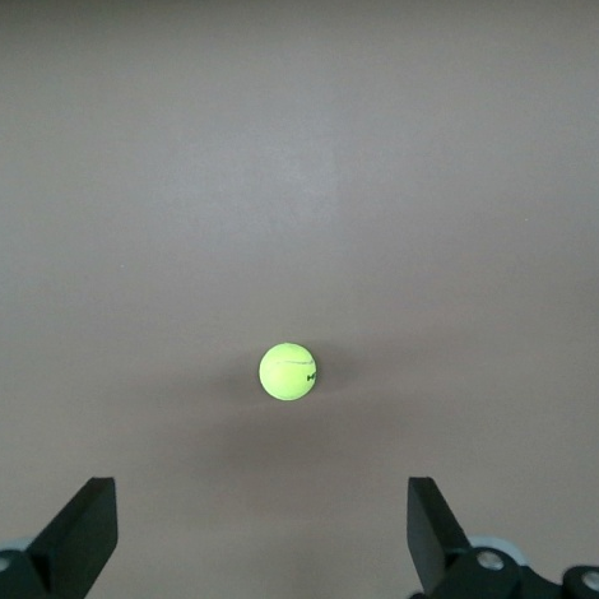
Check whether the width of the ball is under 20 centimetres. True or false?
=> true
